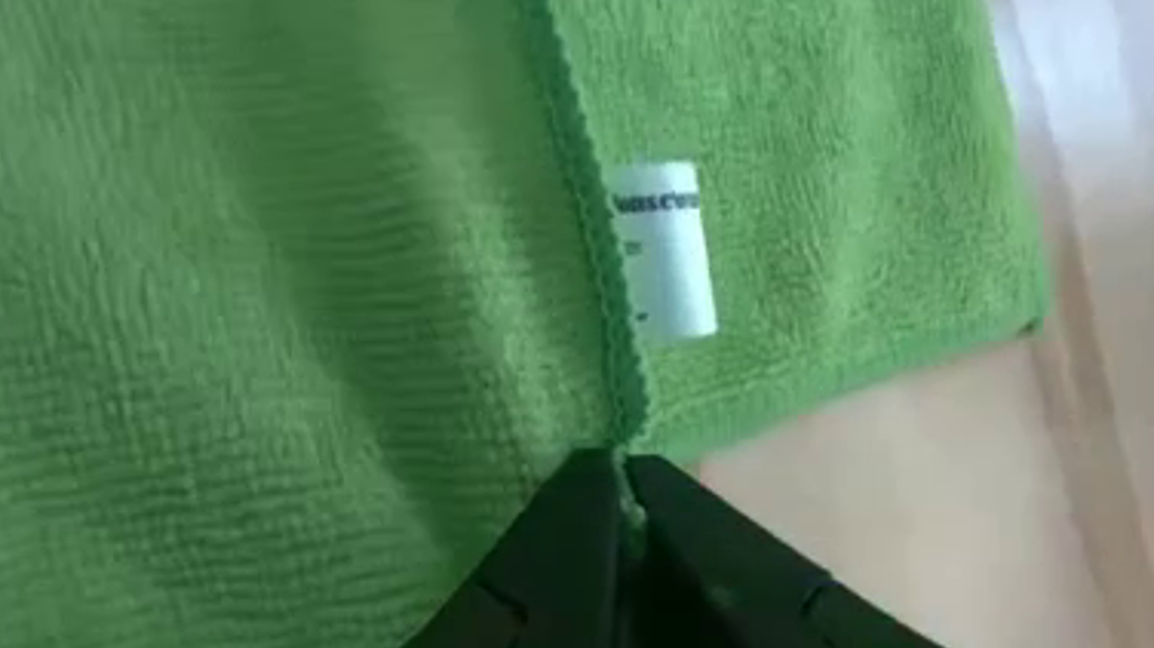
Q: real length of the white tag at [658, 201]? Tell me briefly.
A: That's around 2.6 cm.
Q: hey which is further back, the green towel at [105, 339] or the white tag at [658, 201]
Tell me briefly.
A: The white tag is farther.
